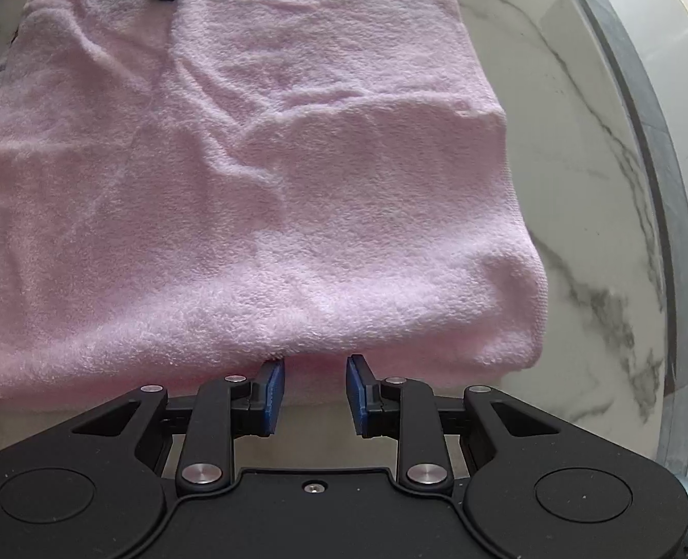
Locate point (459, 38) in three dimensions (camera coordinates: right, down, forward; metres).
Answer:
(0.078, -0.156, 0.208)

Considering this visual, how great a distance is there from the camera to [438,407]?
89mm

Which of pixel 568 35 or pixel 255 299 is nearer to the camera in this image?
pixel 255 299

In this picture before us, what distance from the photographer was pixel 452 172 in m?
0.183

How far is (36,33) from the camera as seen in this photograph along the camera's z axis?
15.6 cm

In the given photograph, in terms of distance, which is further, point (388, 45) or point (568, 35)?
point (568, 35)

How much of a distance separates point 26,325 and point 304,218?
0.140 m

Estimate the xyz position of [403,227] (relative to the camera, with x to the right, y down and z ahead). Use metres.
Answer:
(0.027, -0.023, 0.173)

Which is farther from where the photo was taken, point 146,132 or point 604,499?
point 146,132

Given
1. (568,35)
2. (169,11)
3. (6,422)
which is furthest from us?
(568,35)

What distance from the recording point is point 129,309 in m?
0.151

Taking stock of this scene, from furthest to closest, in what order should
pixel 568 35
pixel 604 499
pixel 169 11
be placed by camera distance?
1. pixel 568 35
2. pixel 169 11
3. pixel 604 499

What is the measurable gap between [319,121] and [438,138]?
6.1cm

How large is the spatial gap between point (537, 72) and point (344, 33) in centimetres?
14.7

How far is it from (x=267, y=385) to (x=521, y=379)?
0.498 feet

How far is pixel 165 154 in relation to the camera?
0.524ft

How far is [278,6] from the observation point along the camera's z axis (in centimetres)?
18.7

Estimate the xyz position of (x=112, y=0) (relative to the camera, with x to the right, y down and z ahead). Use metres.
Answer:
(-0.149, -0.185, 0.169)

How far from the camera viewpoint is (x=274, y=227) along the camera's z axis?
6.48 inches

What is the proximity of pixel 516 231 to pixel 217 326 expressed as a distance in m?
0.141

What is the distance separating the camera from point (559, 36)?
244 millimetres

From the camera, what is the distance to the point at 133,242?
0.156 metres

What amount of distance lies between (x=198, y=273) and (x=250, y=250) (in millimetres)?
25
